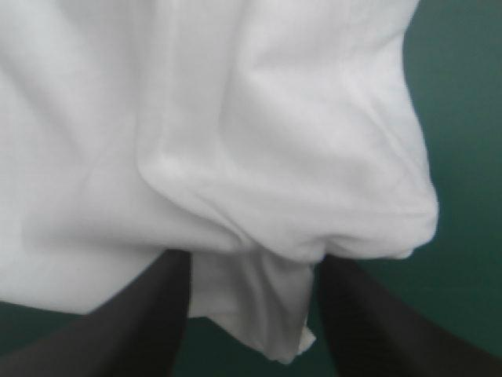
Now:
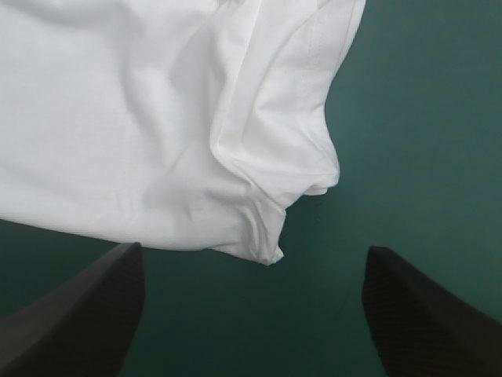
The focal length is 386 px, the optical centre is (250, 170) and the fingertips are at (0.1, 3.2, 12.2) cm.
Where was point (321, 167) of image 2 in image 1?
[401, 200]
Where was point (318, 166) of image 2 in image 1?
[396, 198]
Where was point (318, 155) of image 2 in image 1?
[394, 169]
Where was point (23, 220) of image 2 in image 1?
out of view
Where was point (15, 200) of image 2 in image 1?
out of view
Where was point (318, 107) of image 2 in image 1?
[391, 41]
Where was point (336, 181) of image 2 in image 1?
[433, 230]
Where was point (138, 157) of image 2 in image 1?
[23, 161]
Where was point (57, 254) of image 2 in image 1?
out of view
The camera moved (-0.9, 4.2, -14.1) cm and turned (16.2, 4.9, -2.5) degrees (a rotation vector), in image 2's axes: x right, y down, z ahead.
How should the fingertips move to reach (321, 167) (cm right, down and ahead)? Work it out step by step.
Match in image 1: (401, 200)
Lens distortion: small
Without the rotation = (401, 200) rotated by (-16.2, -4.9, 2.5) degrees = (369, 319)
Shift in y = 319 - 167 = 152 px
Pixels from centre = 319 - 170 = 149 px
Depth = (focal length * move down - pixels from centre * move ahead) / shift = (386 * 4.2 - 149 * (-14.1)) / 152 = (1621.2 - (-2100.9)) / 152 = 3722.1 / 152 = 24.5 cm
Right of the camera = (x - centre x) * depth / focal length = (321 - 250) * 24.5 / 386 = 4.5 cm
Down from the camera = (y - centre y) * depth / focal length = (167 - 170) * 24.5 / 386 = -0.2 cm
Offset = (right, down, depth) - fingertips = (4.5, -0.2, 24.5) - (0.1, 3.2, 12.2) = (4.4, -3.4, 12.3) cm
If I closed now, would that point be between the fingertips? no
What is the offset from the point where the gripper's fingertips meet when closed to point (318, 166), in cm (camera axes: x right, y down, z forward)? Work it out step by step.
Match in image 1: (396, 198)
Lens distortion: small
Without the rotation = (396, 198) rotated by (-16.2, -4.9, 2.5) degrees = (363, 317)
Shift in y = 317 - 166 = 151 px
Pixels from centre = 317 - 170 = 147 px
Depth = (focal length * move down - pixels from centre * move ahead) / shift = (386 * 4.2 - 147 * (-14.1)) / 151 = (1621.2 - (-2072.7)) / 151 = 3693.9 / 151 = 24.5 cm
Right of the camera = (x - centre x) * depth / focal length = (318 - 250) * 24.5 / 386 = 4.3 cm
Down from the camera = (y - centre y) * depth / focal length = (166 - 170) * 24.5 / 386 = -0.3 cm
Offset = (right, down, depth) - fingertips = (4.3, -0.3, 24.5) - (0.1, 3.2, 12.2) = (4.2, -3.5, 12.3) cm
If I closed now, would that point be between the fingertips? no
